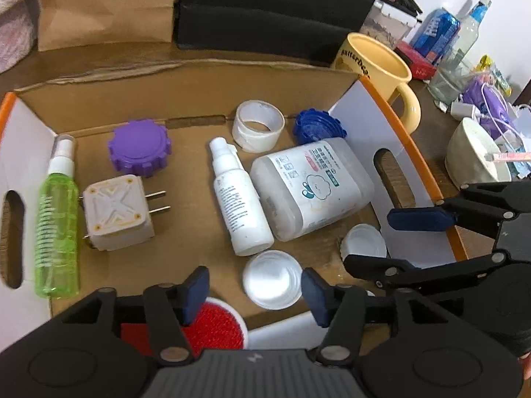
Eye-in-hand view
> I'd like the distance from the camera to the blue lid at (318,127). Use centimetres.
26.0 cm or so.
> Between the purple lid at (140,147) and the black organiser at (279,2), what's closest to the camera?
It's the purple lid.
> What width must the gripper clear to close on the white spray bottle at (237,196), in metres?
I'd put it at 0.029 m.
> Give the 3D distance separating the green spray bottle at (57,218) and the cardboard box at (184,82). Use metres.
Somewhere around 0.148 m.
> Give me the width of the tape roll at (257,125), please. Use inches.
The tape roll at (257,125): about 1.7 in.
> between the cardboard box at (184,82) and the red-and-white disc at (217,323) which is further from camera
The cardboard box is farther.
